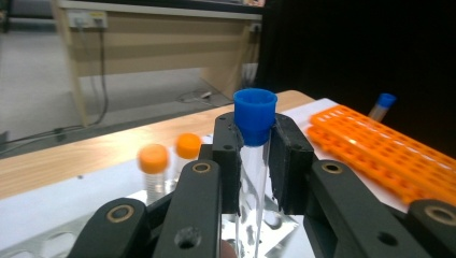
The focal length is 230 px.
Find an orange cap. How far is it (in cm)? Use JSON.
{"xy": [153, 154], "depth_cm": 16.6}
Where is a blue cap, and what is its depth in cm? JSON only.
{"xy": [258, 124], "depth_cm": 9.6}
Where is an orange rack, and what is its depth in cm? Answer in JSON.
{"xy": [408, 167], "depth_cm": 34.1}
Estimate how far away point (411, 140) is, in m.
0.41
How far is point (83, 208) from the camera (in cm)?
25.8
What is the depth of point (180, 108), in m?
1.84
